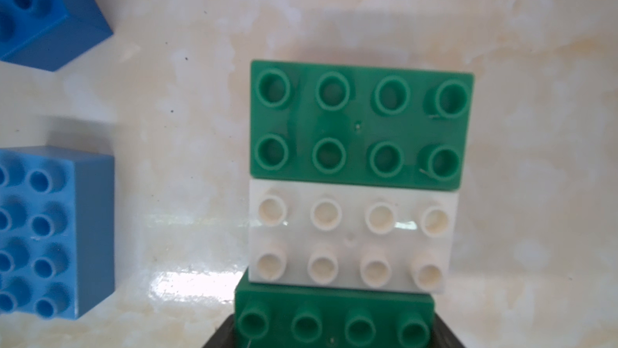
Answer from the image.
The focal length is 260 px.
Which half of the photo should I crop off to keep the dark blue brick at (38, 18), right or left?
[A] left
[B] right
[B]

If the photo were cut vertically halfway between the green lego brick at (350, 125) and the dark blue brick at (38, 18), would the green lego brick at (350, 125) be on the right or left piece?
[A] left
[B] right
[B]

Reading the picture as a north-up map, is the green lego brick at (350, 125) further south than the dark blue brick at (38, 18)?
[A] yes
[B] no
[A]

